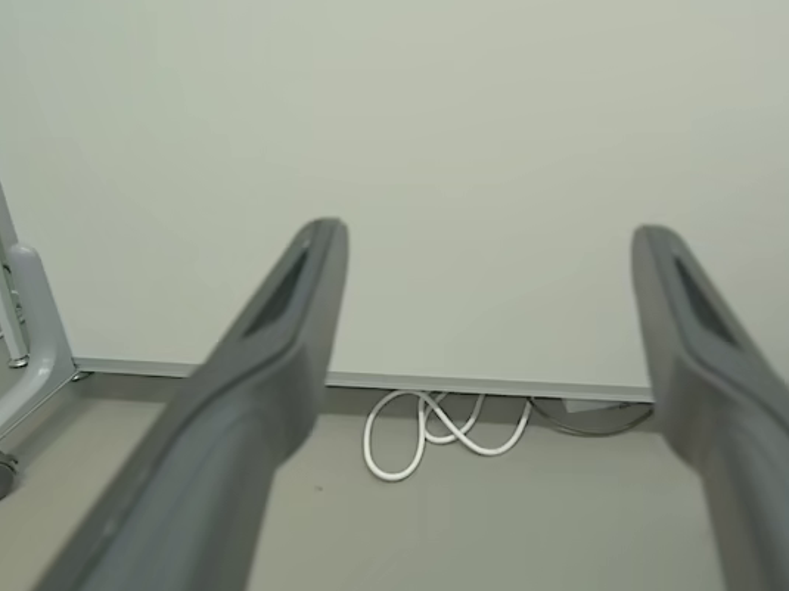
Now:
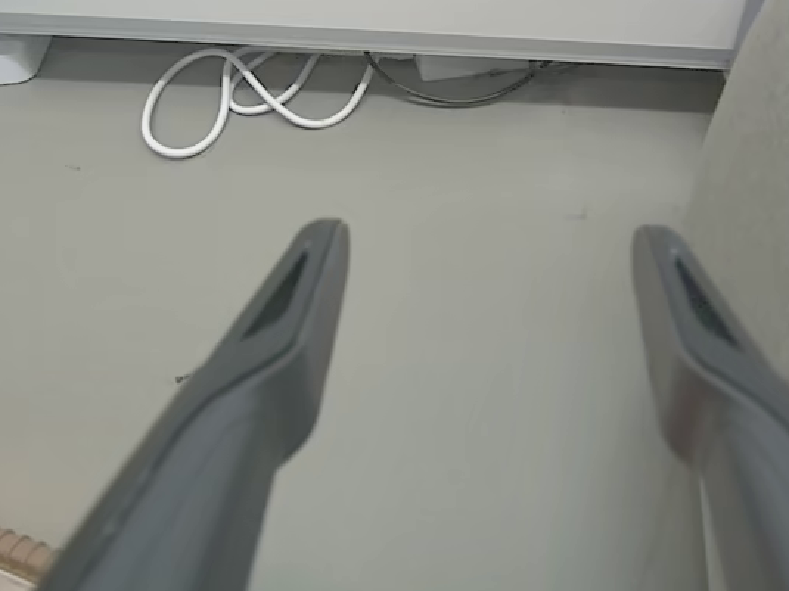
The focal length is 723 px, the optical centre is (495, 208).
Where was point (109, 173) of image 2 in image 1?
[342, 492]
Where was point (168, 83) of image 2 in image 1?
[378, 415]
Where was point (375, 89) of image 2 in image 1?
[533, 421]
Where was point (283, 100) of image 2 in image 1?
[465, 431]
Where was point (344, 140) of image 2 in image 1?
[511, 467]
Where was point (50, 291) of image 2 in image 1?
[312, 590]
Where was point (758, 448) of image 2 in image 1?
on the gripper
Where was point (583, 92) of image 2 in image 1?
hidden
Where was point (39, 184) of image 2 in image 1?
[293, 501]
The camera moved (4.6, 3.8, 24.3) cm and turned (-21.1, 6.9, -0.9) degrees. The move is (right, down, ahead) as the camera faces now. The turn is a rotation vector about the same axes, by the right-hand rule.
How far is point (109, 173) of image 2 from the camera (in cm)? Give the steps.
In image 1: (342, 492)
Lens distortion: small
With the camera's turn undone = (342, 492) rotated by (21.1, -6.9, 0.9) degrees = (259, 213)
Parallax in x = 259 - 109 = 150 px
Pixels from centre = 259 - 495 = -236 px
Depth = (focal length · move right - pixels from centre · move ahead) / parallax = (723 · 4.6 - (-236) · 24.3) / 150 = (3325.8 - (-5734.8)) / 150 = 9060.6 / 150 = 60.4 cm
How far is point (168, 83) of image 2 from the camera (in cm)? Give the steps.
In image 1: (378, 415)
Lens distortion: small
With the camera's turn undone = (378, 415) rotated by (21.1, -6.9, 0.9) degrees = (290, 142)
Parallax in x = 290 - 168 = 122 px
Pixels from centre = 290 - 495 = -205 px
Depth = (focal length · move right - pixels from centre · move ahead) / parallax = (723 · 4.6 - (-205) · 24.3) / 122 = (3325.8 - (-4981.5)) / 122 = 8307.3 / 122 = 68.1 cm
